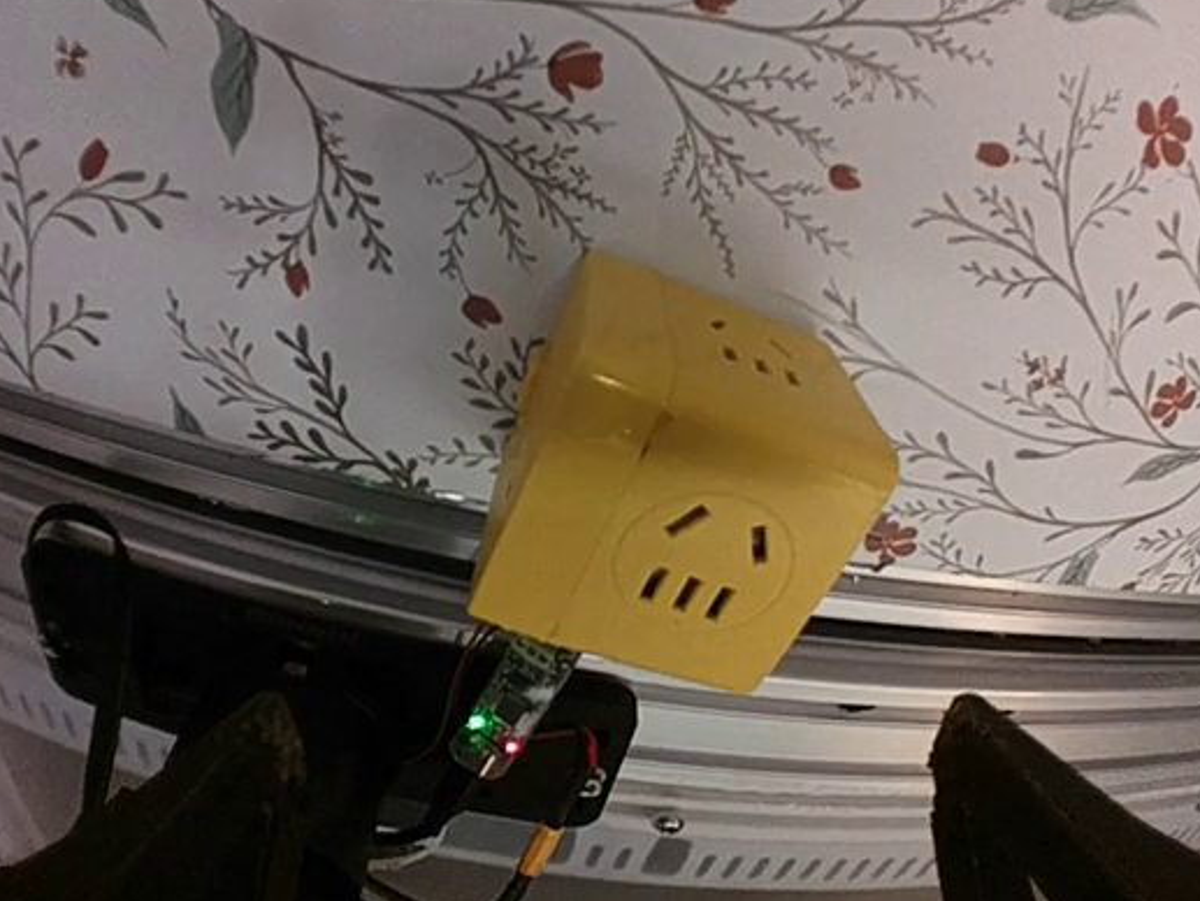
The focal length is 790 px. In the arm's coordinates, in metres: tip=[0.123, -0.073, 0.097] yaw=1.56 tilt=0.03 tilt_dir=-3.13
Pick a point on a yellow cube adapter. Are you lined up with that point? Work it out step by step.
Yellow cube adapter: pixel (697, 472)
Where the gripper would land: (618, 564)
Gap right in the picture ≈ 0.012 m
Gap up in the picture ≈ 0.018 m
Picture right, in the arm's axes = (cos(yaw), sin(yaw)) = (cos(1.56), sin(1.56)) = (0.011, 1.000)
Picture up, in the arm's axes = (-sin(yaw), cos(yaw)) = (-1.000, 0.011)
Move = gap right * picture right + gap up * picture up = 0.012 * (0.011, 1.000) + 0.018 * (-1.000, 0.011) = (-0.018, 0.012) m
New position = tip + move = (0.123, -0.073) + (-0.018, 0.012) = (0.105, -0.061) m
Length of the move = sqrt((-0.018)^2 + 0.012^2) = 0.022 m
Lined up (within 0.02 m)? 0.022 >= 0.02, so no
